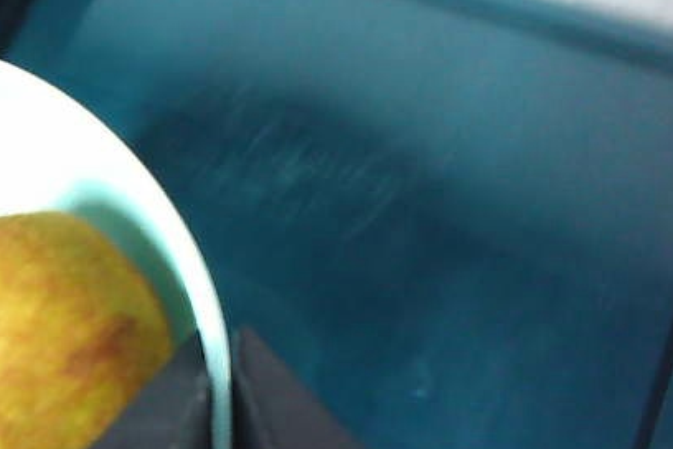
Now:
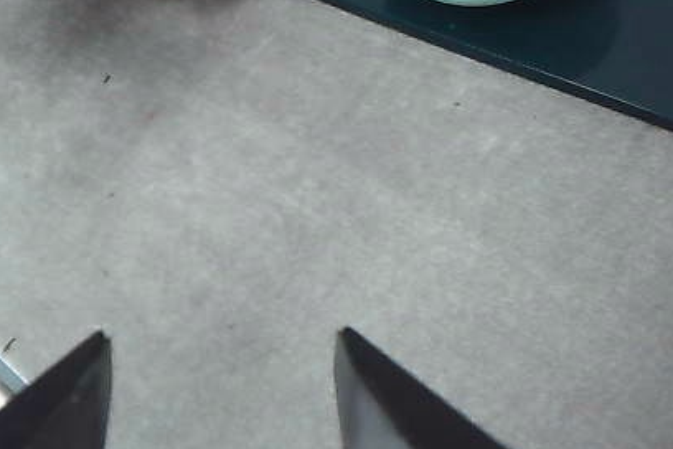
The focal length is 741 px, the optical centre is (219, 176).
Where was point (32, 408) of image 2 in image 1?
on the gripper
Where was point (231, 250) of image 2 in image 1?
out of view
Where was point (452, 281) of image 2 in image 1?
out of view
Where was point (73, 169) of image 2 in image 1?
out of view
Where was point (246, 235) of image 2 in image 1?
out of view
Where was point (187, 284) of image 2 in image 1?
out of view
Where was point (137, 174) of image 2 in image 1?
out of view
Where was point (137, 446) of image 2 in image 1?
out of view
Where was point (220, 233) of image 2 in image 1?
out of view
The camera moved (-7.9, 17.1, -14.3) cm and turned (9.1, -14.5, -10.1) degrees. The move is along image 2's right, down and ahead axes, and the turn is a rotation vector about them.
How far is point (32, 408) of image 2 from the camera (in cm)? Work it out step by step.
Same point in image 1: it moves with the camera, so can't triangulate
Estimated depth ≈ 9.4 cm
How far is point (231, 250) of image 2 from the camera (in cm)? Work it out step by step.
Same point in image 1: out of view, so can't triangulate
Estimated depth ≈ 35.5 cm
